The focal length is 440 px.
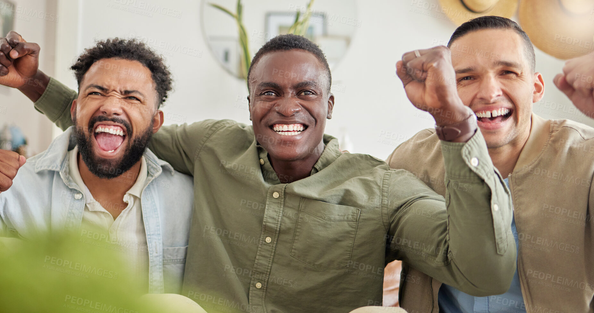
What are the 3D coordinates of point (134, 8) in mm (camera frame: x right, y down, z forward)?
(-1090, -990, 2952)

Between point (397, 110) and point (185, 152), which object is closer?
point (185, 152)

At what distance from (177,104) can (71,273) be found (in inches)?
114

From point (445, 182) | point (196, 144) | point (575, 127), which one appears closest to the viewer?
point (445, 182)

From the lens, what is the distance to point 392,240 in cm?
118

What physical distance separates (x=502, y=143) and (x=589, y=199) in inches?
9.4

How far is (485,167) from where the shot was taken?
0.87 metres

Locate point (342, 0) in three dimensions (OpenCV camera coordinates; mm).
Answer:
(300, -1029, 2920)

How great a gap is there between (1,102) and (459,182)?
8.57ft

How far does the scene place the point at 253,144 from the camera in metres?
1.36

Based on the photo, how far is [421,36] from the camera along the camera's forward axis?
293 centimetres

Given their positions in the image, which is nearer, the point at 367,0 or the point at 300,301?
the point at 300,301

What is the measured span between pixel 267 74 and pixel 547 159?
787 millimetres

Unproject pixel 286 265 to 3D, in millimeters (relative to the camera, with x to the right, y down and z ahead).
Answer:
(-28, 297, 1207)

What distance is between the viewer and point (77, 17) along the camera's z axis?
2.93m

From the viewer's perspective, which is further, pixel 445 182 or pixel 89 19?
pixel 89 19

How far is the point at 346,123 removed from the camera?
2.95 m

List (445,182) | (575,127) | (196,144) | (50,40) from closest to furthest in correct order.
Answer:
(445,182)
(575,127)
(196,144)
(50,40)

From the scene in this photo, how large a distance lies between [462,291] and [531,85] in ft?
2.00

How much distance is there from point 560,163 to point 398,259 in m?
0.48

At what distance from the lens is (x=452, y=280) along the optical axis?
102cm

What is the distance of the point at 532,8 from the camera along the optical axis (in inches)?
110

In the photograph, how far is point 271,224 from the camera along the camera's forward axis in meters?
1.22
